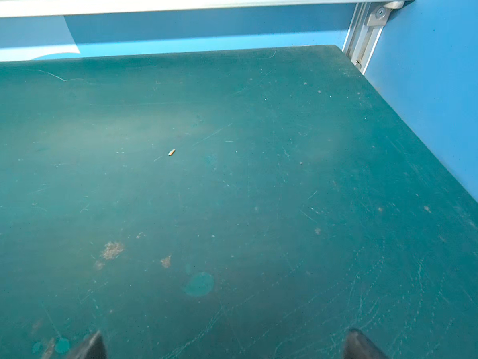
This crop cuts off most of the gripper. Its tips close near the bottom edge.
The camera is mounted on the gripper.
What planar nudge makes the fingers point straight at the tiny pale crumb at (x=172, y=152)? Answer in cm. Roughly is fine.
4 left, then 1 up
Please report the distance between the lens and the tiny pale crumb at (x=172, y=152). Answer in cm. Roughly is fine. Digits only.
26
